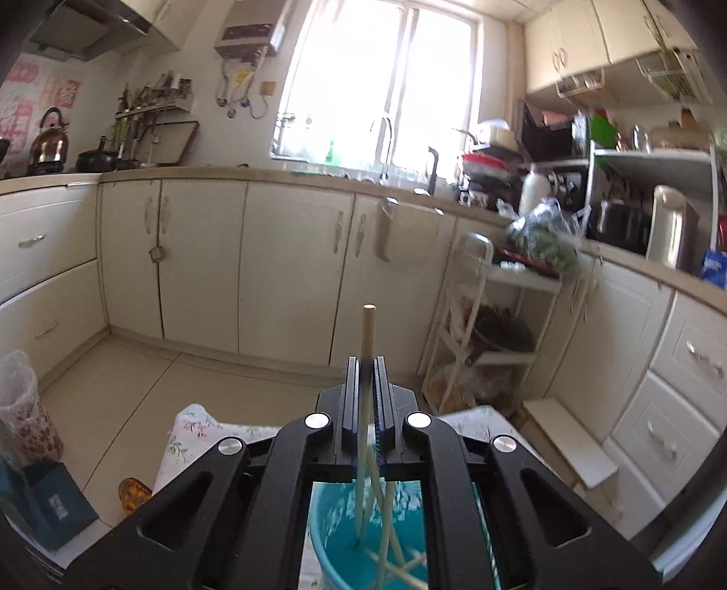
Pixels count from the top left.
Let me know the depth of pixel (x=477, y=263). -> Around 77.8 cm.
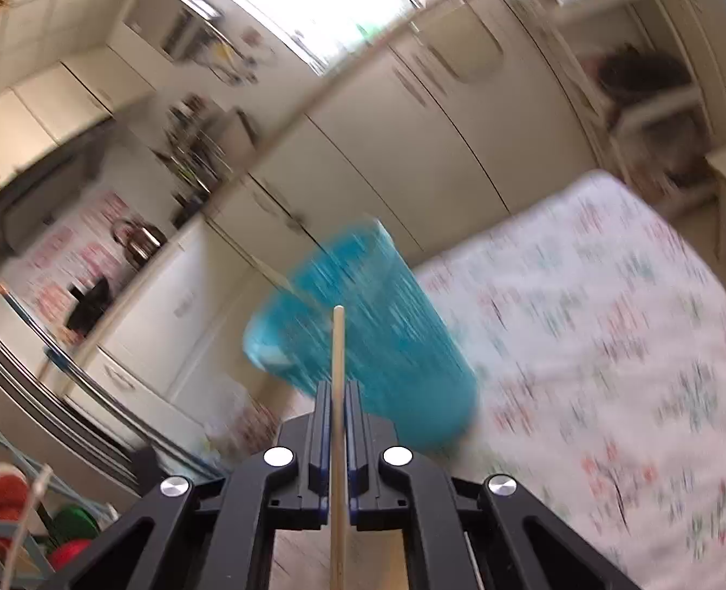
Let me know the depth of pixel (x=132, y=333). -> Around 102.0 cm.
